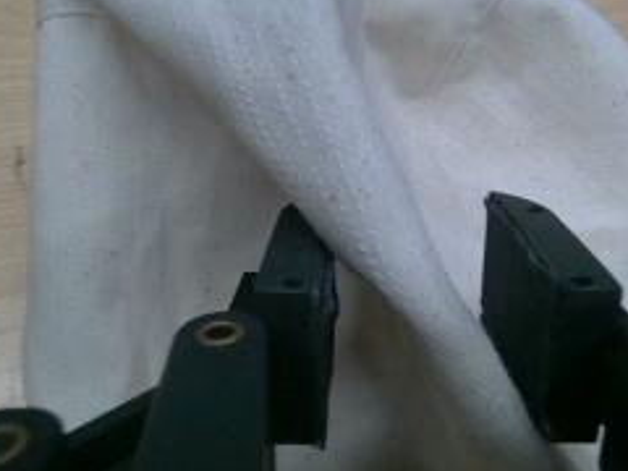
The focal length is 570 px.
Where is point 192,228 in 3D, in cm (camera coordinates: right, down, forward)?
(-3.0, -0.2, 14.1)

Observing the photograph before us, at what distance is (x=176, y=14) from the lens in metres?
0.089

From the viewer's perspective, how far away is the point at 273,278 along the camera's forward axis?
0.079 metres

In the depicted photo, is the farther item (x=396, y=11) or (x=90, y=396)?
(x=396, y=11)

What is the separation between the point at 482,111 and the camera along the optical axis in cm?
17.1

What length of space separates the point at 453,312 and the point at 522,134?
0.343 feet

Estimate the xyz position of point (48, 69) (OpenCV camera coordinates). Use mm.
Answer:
(-52, -33, 114)

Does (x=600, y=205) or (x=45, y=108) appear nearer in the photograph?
(x=45, y=108)

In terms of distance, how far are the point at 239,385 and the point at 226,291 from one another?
0.296ft

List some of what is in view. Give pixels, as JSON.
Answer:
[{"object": "cream cloth cap", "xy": [372, 132]}]

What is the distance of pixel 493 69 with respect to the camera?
16.6 cm

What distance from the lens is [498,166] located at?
17.1 centimetres

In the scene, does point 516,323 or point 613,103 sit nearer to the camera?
point 516,323

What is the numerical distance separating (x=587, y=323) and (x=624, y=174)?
4.50 inches

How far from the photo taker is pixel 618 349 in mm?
69

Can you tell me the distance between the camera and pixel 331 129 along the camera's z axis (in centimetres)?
8.5

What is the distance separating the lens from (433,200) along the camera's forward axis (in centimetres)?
16.9

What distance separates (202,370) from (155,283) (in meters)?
0.074
